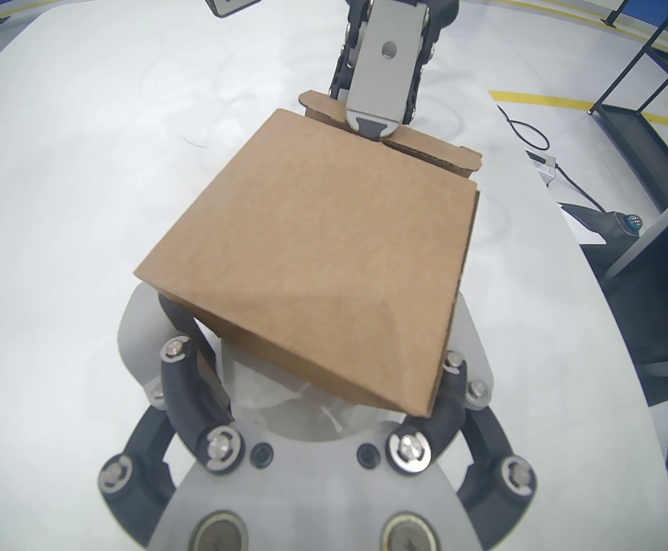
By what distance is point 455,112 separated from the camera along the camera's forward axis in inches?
9.63

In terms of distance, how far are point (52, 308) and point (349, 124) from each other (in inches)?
7.47

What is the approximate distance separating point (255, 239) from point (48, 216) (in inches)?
6.98

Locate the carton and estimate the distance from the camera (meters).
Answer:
[319, 246], 0.088 meters

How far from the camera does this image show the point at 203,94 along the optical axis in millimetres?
218

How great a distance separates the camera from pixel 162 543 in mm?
43

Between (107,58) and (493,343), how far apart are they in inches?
17.17

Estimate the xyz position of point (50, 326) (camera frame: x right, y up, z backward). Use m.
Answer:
(-0.148, -0.026, -0.127)

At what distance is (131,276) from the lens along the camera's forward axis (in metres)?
0.14

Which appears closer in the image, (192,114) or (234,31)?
(192,114)

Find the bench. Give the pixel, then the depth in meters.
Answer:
(104, 156), 0.180 meters

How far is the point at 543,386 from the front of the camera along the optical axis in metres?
0.14

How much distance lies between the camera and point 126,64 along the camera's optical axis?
0.23 metres

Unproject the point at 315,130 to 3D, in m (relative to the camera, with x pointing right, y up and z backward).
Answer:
(-0.001, 0.070, -0.115)

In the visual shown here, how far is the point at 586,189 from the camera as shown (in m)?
1.03

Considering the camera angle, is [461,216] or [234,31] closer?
[461,216]

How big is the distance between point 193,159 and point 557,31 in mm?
3663

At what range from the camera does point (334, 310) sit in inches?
3.08

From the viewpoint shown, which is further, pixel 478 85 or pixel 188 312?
pixel 478 85
